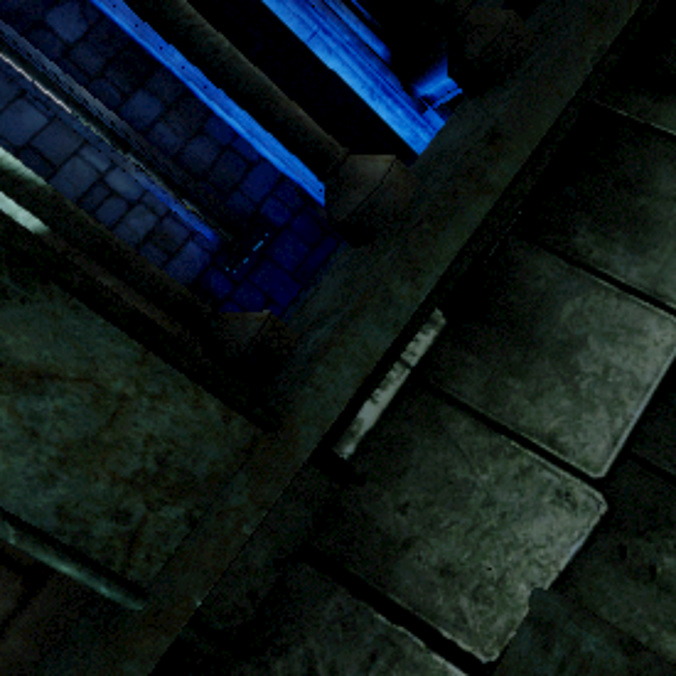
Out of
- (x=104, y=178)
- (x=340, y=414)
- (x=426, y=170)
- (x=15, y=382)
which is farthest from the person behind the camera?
(x=104, y=178)

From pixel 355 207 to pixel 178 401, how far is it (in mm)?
971

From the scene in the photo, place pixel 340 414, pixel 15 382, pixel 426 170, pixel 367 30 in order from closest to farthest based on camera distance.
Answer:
pixel 15 382 → pixel 340 414 → pixel 426 170 → pixel 367 30

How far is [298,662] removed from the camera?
2286mm

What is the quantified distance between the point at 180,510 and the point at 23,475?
0.39 meters

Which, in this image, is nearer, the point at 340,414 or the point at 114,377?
the point at 114,377

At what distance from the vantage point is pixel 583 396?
2.36 m

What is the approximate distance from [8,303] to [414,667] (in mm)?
1426

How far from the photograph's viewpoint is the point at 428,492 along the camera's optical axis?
238cm

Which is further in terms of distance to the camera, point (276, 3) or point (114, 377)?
point (276, 3)

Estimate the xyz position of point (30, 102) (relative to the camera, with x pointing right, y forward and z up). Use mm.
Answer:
(-2804, 8415, 2270)

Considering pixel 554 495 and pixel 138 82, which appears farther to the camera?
pixel 138 82

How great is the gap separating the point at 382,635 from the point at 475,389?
0.78 metres

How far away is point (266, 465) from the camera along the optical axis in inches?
93.4

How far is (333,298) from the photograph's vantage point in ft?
9.20

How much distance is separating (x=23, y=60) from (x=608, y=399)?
7.82 m

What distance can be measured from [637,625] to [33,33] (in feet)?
26.9

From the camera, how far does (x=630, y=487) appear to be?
2.23m

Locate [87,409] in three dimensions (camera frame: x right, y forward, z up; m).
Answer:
(-0.62, 2.26, -0.19)

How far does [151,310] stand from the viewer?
271cm

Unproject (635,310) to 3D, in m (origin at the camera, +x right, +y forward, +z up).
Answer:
(0.98, 2.43, 0.09)

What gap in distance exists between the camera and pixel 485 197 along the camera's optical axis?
259 centimetres

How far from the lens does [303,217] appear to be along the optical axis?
9.19 metres
